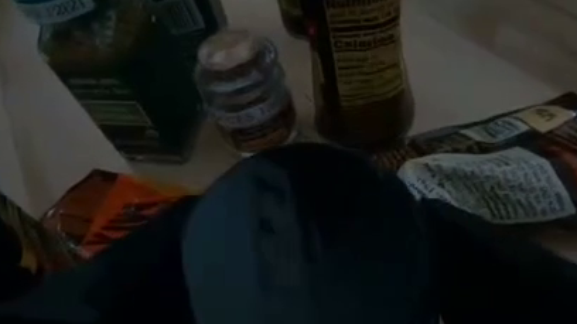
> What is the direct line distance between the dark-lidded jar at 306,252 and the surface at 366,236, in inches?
About 0.4in.
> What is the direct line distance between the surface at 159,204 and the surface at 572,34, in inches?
About 8.9in.
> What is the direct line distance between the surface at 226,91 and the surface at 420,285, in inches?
About 5.6in.
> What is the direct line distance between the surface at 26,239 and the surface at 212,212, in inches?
About 2.8in.
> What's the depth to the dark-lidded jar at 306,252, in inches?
About 3.0in.
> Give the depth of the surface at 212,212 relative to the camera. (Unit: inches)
About 3.3in.
